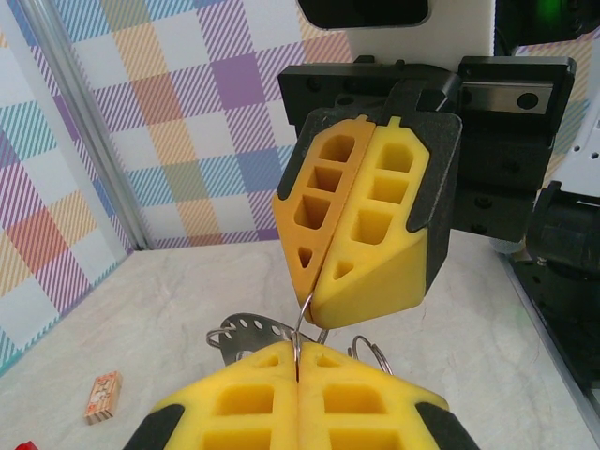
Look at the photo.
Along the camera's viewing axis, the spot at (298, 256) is 109 mm out.
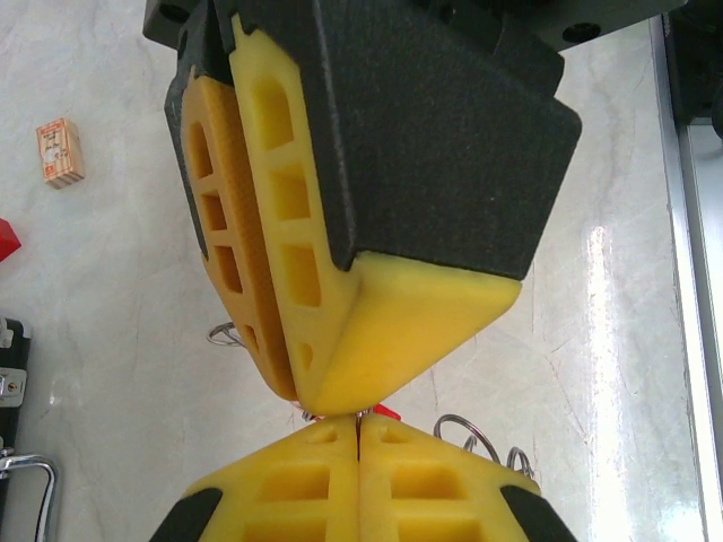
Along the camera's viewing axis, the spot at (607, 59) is 351 mm out.
